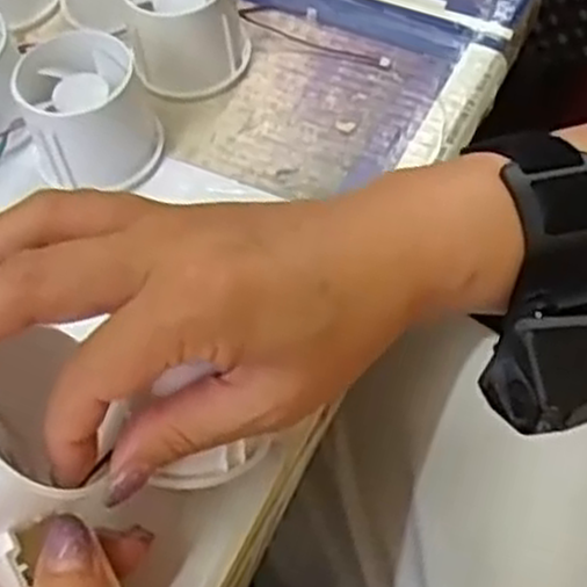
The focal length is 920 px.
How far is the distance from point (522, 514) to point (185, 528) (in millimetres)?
189

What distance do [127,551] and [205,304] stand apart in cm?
9.7

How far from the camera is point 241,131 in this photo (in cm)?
42.3

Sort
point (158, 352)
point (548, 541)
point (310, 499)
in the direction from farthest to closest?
point (310, 499), point (548, 541), point (158, 352)

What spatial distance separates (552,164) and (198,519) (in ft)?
0.561

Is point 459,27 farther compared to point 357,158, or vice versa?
point 459,27

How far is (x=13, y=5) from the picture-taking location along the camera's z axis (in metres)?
0.459

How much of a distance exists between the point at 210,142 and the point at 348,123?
6.4 cm

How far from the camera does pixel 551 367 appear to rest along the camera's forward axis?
0.909 feet

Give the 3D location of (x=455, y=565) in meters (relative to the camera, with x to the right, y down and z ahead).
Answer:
(0.079, 0.132, 0.456)

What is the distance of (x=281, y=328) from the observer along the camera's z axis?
260 mm

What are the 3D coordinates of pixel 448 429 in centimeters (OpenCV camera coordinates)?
(7.8, 6.8, 46.5)

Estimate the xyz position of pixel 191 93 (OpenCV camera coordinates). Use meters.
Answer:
(-0.049, -0.096, 0.436)

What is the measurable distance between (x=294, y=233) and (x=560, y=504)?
238 mm

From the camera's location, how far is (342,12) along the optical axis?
0.458 meters

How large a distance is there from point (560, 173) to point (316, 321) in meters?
0.096

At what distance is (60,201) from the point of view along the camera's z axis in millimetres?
269

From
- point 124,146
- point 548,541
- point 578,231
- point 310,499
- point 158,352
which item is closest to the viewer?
point 158,352

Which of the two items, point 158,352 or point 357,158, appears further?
point 357,158

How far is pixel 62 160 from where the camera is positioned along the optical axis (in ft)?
1.278

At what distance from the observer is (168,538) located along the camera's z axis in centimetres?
32.4

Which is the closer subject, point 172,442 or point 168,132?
point 172,442

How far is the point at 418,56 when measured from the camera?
1.432 feet
